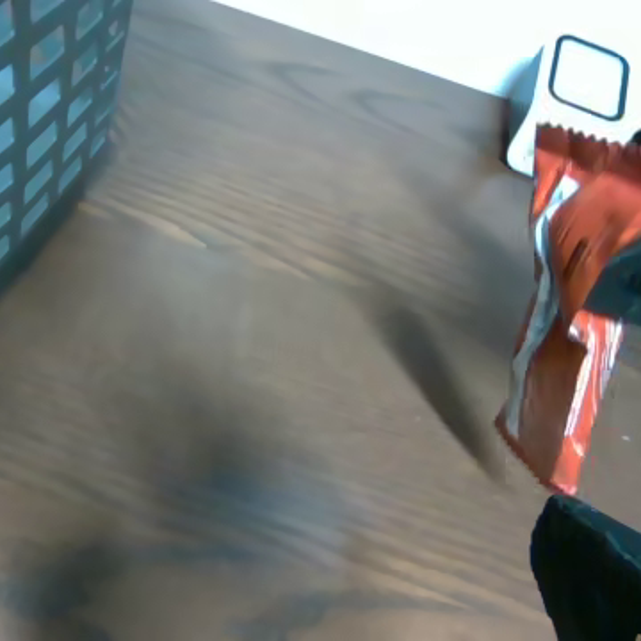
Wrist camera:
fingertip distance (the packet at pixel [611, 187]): 17.2 cm
